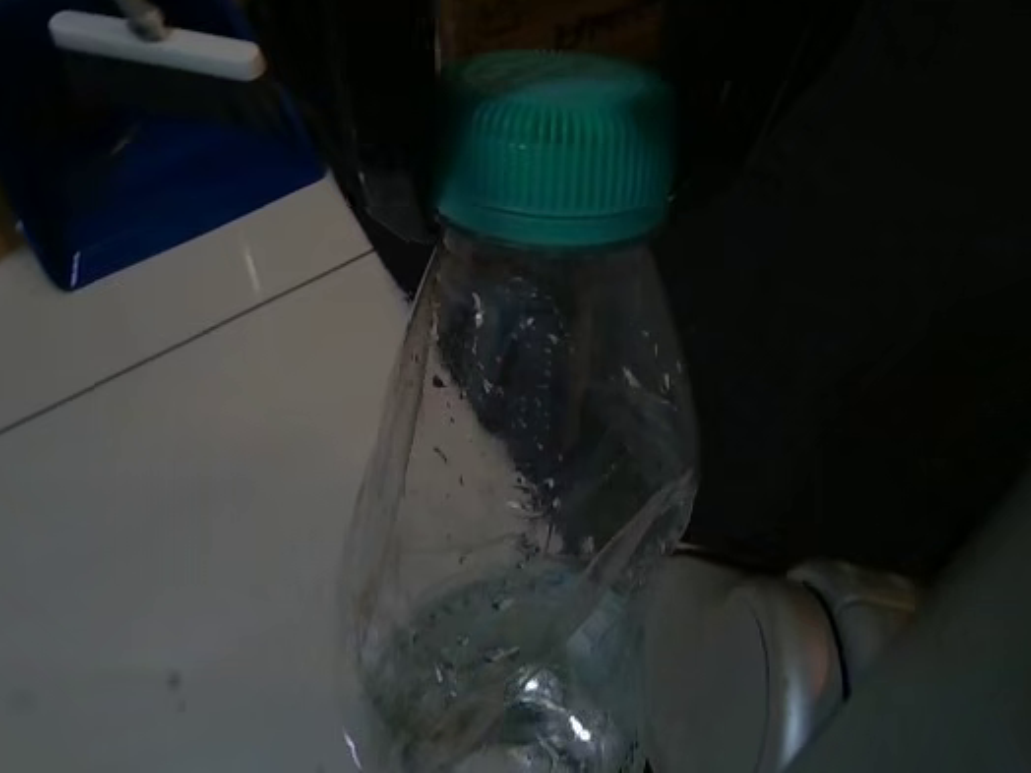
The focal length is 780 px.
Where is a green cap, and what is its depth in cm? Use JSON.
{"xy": [557, 142], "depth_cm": 7.6}
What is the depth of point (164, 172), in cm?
76.8
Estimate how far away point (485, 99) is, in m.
0.079
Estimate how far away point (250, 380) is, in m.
0.662
